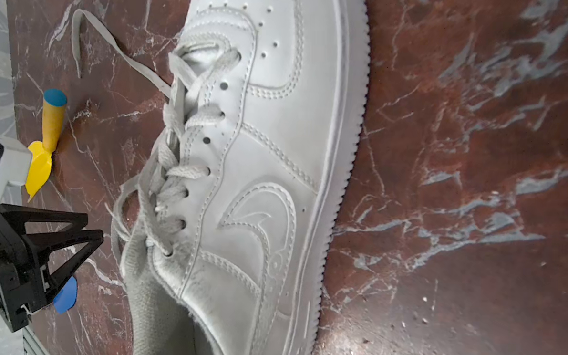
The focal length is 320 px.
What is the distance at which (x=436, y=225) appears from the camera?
0.569 feet

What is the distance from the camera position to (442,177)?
0.172m

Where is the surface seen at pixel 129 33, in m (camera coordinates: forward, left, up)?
(0.314, 0.154, 0.132)

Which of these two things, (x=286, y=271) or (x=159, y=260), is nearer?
(x=159, y=260)

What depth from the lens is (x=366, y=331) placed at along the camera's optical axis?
194mm

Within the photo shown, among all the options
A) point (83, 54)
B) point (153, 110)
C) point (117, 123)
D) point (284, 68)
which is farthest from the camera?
point (83, 54)

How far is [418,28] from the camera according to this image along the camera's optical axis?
17.6 cm

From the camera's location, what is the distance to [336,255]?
0.203m

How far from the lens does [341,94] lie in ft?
0.554

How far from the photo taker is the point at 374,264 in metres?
0.191

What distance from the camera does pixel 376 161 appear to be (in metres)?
0.189

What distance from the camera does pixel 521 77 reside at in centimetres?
15.6

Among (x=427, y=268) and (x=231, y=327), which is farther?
(x=427, y=268)

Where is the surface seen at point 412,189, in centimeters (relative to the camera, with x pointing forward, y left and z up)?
(17.9, -6.5, -0.7)

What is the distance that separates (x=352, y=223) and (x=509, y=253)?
72mm

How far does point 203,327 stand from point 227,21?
5.24 inches

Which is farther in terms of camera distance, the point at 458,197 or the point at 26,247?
the point at 26,247

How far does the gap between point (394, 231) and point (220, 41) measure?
12.9 cm

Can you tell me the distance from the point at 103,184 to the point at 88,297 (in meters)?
0.168

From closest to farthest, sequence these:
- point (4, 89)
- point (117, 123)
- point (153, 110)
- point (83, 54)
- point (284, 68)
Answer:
point (284, 68) < point (153, 110) < point (117, 123) < point (83, 54) < point (4, 89)

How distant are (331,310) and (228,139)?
0.406 feet

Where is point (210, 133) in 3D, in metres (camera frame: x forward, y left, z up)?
(0.154, 0.036, 0.019)

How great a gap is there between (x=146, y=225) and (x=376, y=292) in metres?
0.134
